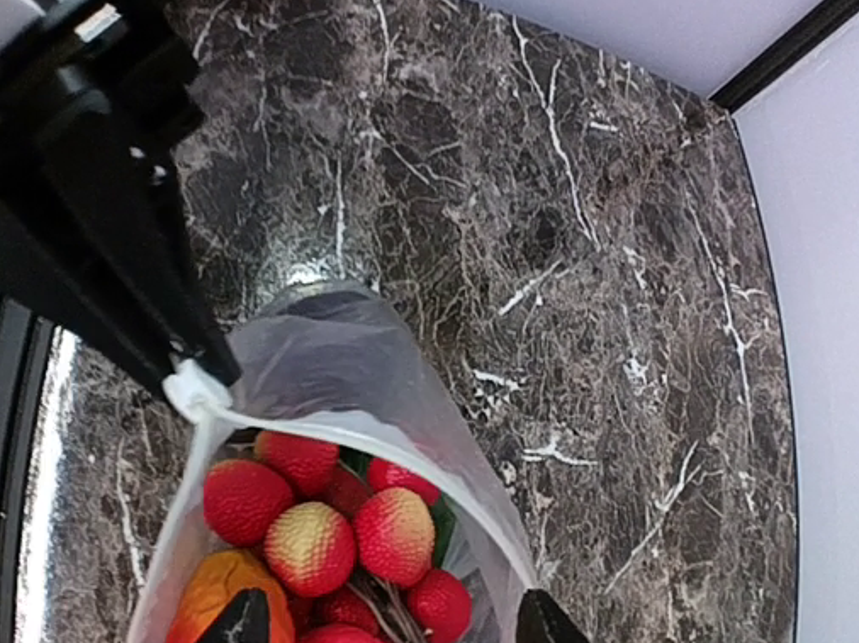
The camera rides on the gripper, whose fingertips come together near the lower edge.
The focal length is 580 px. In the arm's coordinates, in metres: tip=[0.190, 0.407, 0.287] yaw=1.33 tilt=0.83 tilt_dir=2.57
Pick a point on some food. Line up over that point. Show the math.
Food: pixel (309, 543)
Where the gripper would land: (290, 565)
Gap right in the image ≈ 0.007 m
Gap up in the image ≈ 0.009 m
Image right, in the arm's axes = (cos(yaw), sin(yaw)) = (cos(1.33), sin(1.33)) = (0.238, 0.971)
Image up, in the arm's axes = (-sin(yaw), cos(yaw)) = (-0.971, 0.238)
Move = gap right · image right + gap up · image up = 0.007 · (0.238, 0.971) + 0.009 · (-0.971, 0.238) = (-0.007, 0.009) m
Target = tip + move = (0.190, 0.407) + (-0.007, 0.009) = (0.183, 0.416) m
Length of the move = √((-0.007)² + 0.009²) = 0.011 m
Already lined up (within 0.02 m)? 0.011 < 0.02, so yes
